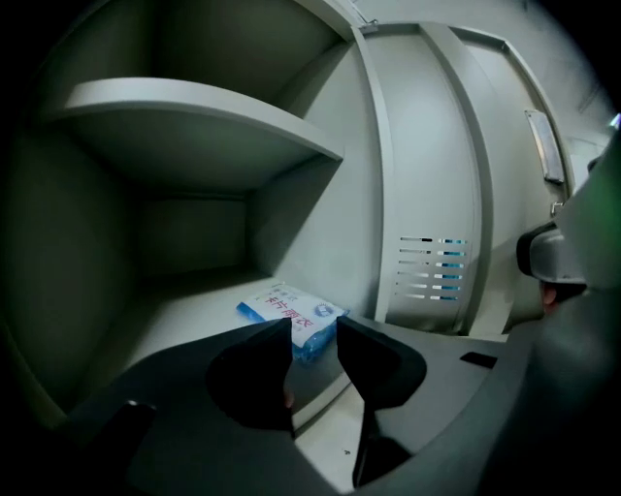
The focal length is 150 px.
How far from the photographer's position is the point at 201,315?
167 millimetres

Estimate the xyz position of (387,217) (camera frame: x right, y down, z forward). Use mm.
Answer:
(61, -24, 110)

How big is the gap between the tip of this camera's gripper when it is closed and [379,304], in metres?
0.054

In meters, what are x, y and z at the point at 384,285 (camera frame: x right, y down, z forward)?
(0.063, 0.033, 0.117)

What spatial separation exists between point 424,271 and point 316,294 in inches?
5.66

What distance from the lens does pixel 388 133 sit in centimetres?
10.0

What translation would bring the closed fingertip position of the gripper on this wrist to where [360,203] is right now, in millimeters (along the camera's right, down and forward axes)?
(43, -100, 38)

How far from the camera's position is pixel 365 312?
15.3cm

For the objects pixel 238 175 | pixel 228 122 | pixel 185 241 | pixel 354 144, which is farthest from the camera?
pixel 185 241

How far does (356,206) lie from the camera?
0.498ft

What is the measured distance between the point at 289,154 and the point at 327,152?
0.056 metres

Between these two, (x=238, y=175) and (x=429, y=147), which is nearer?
(x=429, y=147)

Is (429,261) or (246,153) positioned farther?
(246,153)

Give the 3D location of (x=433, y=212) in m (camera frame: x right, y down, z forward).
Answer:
(0.105, -0.030, 0.104)

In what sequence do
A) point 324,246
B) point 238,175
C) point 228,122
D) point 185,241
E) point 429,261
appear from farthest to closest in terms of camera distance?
point 185,241, point 238,175, point 324,246, point 429,261, point 228,122

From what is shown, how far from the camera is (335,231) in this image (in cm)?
17.7

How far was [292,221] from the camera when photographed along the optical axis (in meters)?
0.240

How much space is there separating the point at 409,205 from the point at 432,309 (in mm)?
99

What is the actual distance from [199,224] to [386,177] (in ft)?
1.374

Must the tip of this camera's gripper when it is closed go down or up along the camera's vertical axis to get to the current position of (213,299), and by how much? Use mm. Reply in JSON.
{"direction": "down", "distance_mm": 34}

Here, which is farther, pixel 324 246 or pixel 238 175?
pixel 238 175

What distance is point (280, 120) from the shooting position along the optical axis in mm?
97

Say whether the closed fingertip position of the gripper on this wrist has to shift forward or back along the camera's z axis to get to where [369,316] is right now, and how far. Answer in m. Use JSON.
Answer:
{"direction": "forward", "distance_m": 0.040}

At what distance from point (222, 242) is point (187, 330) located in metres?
0.287

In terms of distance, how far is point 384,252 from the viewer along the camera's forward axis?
115 mm

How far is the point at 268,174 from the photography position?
237 millimetres

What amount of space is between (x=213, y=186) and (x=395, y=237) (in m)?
0.340
